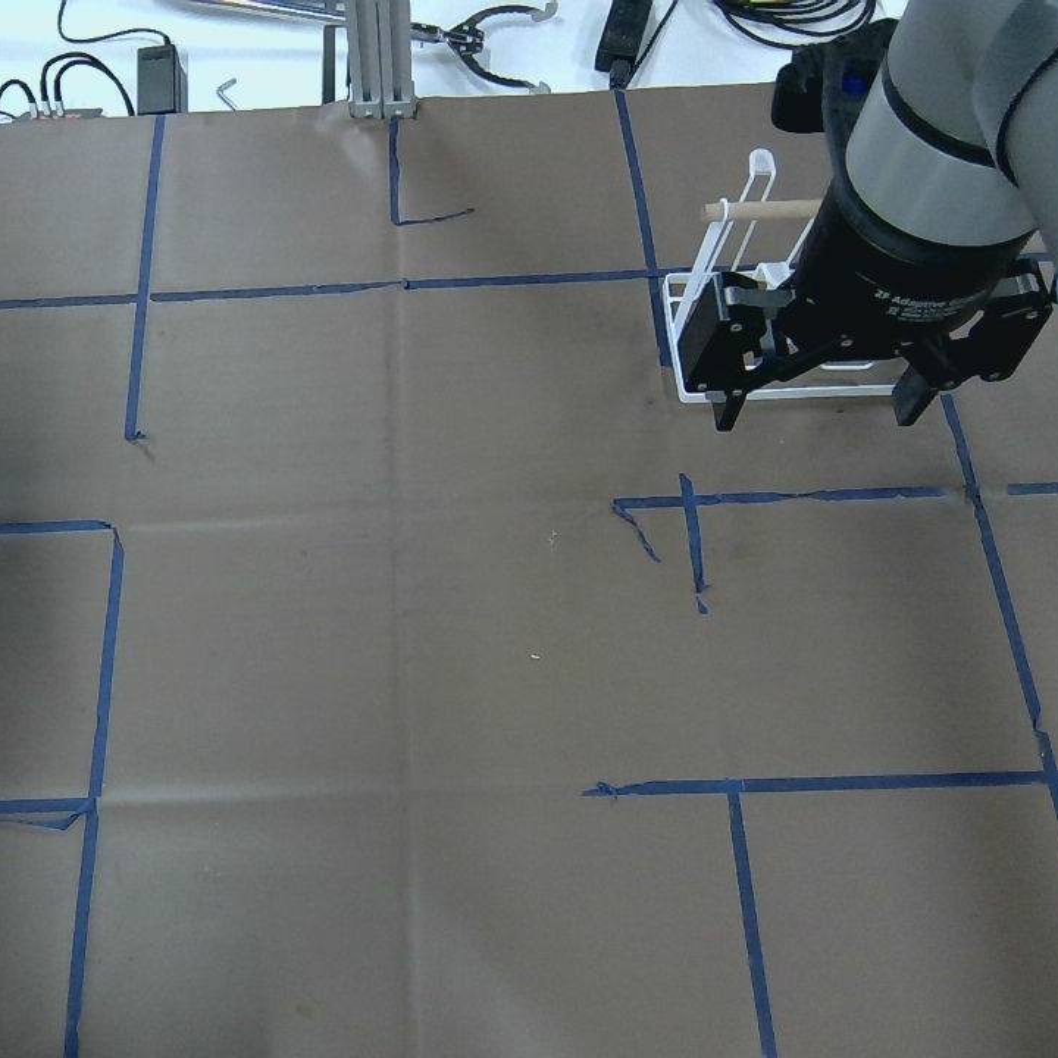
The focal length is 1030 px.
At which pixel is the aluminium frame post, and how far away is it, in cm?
(379, 80), 102.7 cm
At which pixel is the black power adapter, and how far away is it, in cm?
(160, 78), 120.8 cm
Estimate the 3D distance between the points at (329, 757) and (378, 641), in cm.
10.2
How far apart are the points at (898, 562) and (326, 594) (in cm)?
47.0
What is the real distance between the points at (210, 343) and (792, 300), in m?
0.619
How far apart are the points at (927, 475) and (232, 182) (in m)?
0.708
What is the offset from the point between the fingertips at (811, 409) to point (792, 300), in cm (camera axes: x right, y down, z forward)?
-4.5, -3.8, -8.7
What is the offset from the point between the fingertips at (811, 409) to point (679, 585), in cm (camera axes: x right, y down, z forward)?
1.9, 11.0, 30.2
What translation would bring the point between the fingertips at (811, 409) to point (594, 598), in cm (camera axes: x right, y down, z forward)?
-5.0, 12.1, 30.4
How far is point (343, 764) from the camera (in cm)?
79.7
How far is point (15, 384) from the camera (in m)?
0.963
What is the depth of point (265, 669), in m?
0.832
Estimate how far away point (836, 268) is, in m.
0.407
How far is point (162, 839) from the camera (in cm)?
78.1
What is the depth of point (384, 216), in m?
1.018
